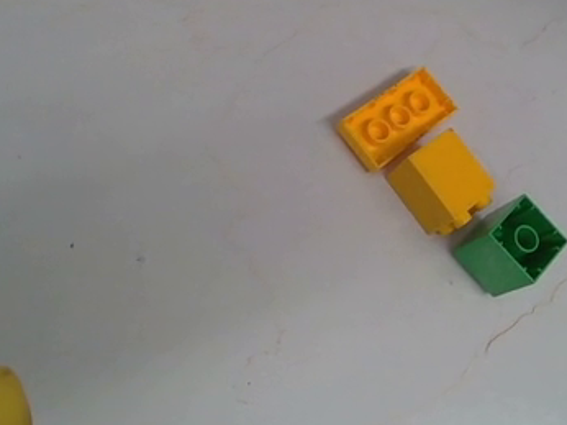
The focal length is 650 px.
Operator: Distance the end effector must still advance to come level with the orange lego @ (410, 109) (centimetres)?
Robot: 25.5 centimetres forward.
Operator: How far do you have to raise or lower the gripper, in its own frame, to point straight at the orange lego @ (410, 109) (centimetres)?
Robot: You'd move 5.5 centimetres down.
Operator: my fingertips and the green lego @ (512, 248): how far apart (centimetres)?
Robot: Estimated at 23.0 centimetres.
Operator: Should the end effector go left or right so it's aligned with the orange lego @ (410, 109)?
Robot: Going by the photo, right.
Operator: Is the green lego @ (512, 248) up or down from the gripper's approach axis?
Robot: The gripper should go down.
